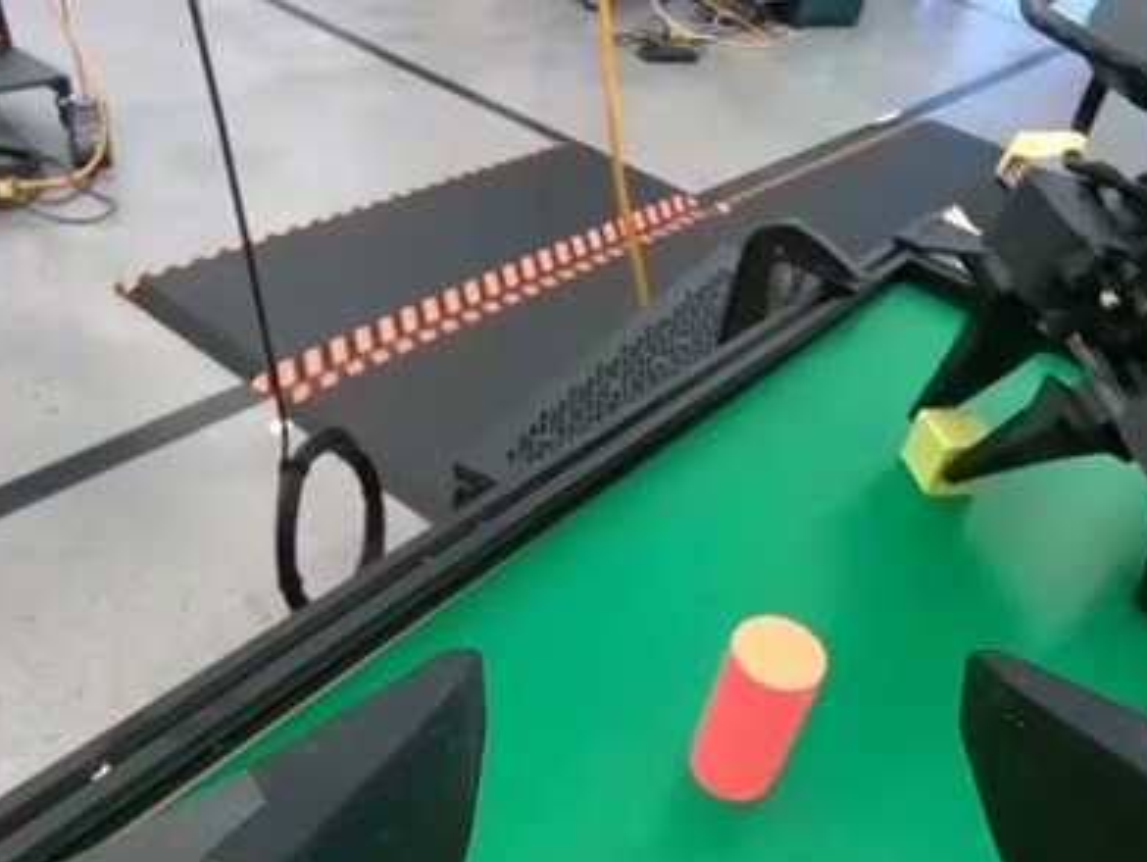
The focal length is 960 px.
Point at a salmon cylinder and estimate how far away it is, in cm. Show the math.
Pixel: (754, 707)
Edges: (709, 692), (799, 726)
Apparent size = √((799 − 709)² + (726 − 692)²) = 96 px
Actual size ≈ 3.0 cm
Distance = focal length × actual size ÷ apparent size = 960 × 3.0 ÷ 96 = 30.0 cm
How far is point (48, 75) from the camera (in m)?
2.39
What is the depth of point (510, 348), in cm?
198.3
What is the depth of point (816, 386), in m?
0.51
